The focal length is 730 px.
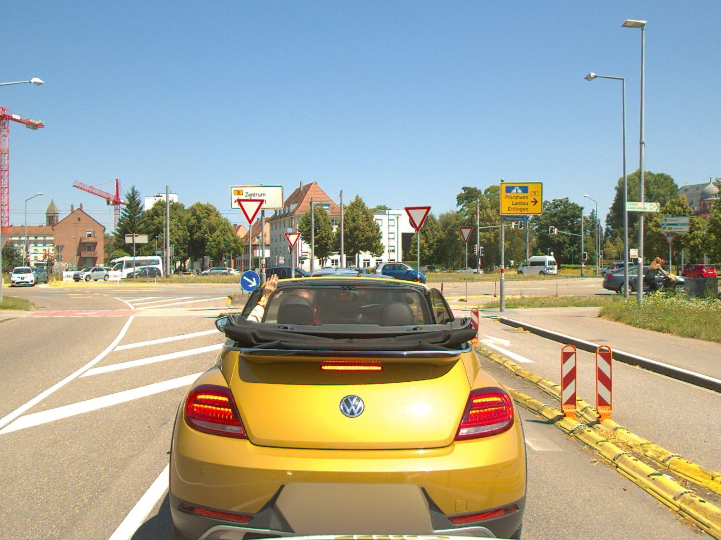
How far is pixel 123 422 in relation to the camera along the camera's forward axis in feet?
23.6

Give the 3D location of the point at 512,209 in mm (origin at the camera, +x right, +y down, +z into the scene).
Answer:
(5373, -2066, 25826)

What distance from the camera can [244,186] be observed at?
83.1 feet

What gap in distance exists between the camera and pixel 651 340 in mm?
14404

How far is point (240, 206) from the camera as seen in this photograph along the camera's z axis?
2119 centimetres

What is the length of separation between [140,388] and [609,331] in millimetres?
10837

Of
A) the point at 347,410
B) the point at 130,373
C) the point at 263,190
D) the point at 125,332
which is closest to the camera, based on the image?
the point at 347,410

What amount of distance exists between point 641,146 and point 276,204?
12004mm

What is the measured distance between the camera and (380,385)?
339cm

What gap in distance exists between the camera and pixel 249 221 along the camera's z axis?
2122 cm

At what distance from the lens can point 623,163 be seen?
1301 inches

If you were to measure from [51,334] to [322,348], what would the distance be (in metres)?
16.4

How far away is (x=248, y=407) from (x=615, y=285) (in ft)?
120

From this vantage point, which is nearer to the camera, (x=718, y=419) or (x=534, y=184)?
(x=718, y=419)

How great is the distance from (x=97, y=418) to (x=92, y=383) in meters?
2.49

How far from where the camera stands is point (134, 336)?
16697mm

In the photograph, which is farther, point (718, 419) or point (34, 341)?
point (34, 341)

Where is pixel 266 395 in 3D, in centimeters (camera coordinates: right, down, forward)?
(-43, 55, 336)

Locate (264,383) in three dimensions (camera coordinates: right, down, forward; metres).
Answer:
(-0.45, 0.51, 3.43)

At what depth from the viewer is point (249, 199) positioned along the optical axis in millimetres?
25322

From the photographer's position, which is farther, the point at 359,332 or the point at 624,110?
the point at 624,110

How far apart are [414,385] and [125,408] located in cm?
546

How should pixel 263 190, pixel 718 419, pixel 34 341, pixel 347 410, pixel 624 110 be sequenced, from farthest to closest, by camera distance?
pixel 624 110 → pixel 263 190 → pixel 34 341 → pixel 718 419 → pixel 347 410
